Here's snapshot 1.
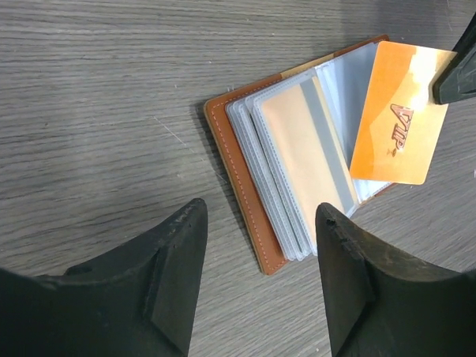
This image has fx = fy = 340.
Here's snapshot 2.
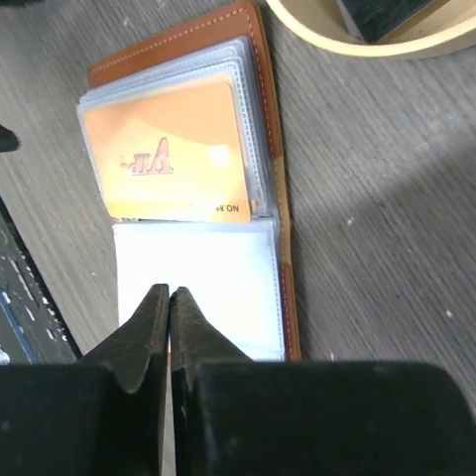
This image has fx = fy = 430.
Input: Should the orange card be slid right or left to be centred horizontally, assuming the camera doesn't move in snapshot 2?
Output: right
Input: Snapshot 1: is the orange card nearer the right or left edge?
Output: right
